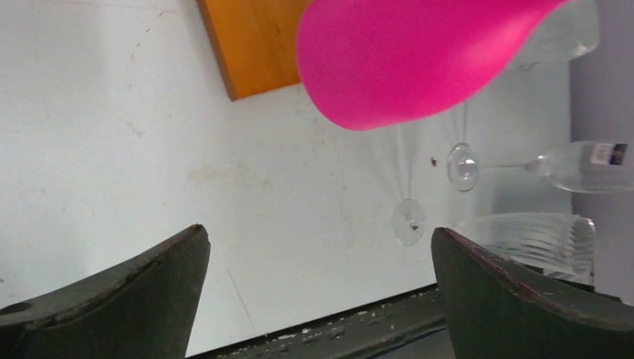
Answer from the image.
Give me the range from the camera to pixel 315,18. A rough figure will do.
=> 20 cm
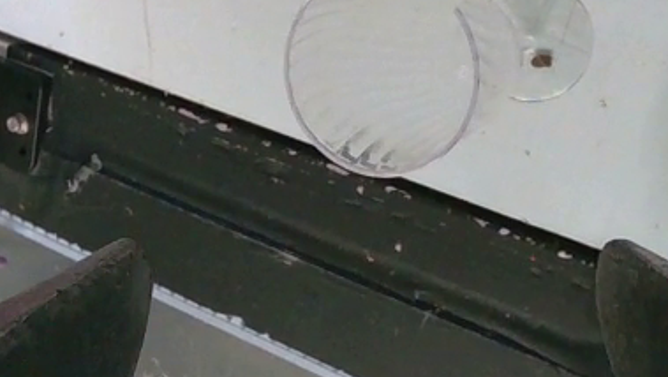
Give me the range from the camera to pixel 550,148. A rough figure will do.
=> 38 cm
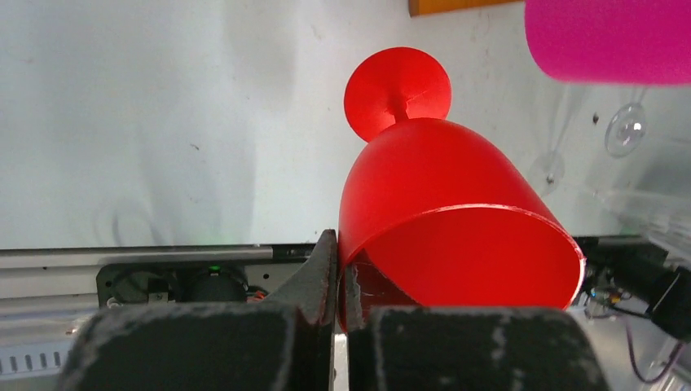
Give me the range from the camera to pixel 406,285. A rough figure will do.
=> 15 cm
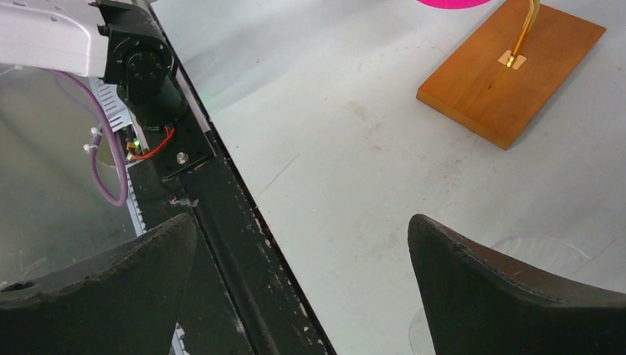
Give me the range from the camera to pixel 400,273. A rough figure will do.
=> 35 cm
